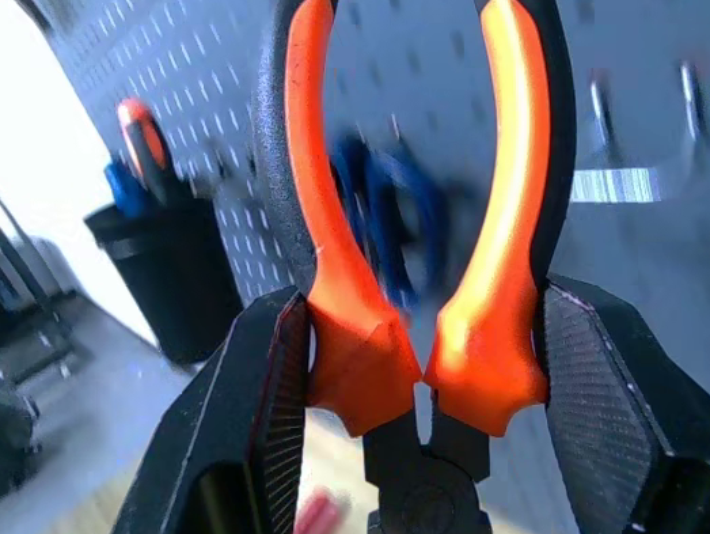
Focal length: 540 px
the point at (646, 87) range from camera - 15 cm
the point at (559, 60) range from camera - 9 cm
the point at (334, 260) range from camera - 9 cm
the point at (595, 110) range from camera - 16 cm
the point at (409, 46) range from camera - 21 cm
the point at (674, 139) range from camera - 15 cm
